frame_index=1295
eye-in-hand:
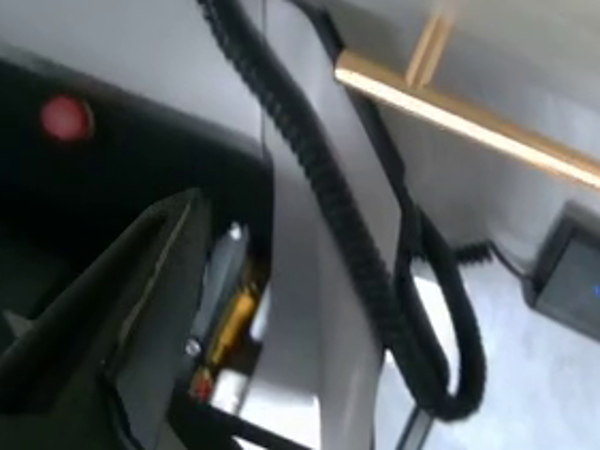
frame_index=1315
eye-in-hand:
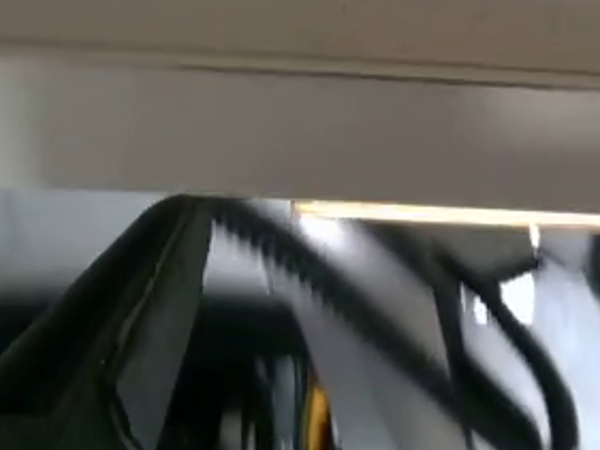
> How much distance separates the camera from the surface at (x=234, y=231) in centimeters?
42.6 cm.
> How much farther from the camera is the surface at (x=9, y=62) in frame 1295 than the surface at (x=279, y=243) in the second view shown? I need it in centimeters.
7.6 cm.
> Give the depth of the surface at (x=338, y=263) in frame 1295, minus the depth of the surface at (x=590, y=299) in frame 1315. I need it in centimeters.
-21.6 cm.
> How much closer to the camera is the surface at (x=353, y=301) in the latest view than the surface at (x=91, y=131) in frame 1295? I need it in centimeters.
6.6 cm.
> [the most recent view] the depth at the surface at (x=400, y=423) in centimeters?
46.4 cm.
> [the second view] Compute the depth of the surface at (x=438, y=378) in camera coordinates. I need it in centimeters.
45.4 cm.
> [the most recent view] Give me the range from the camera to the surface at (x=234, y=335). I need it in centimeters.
48.0 cm.
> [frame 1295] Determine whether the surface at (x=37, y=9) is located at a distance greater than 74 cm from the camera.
No.
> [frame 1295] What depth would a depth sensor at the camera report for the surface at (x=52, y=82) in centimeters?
49.7 cm.
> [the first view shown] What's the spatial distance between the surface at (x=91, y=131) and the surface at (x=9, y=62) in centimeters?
6.7 cm.
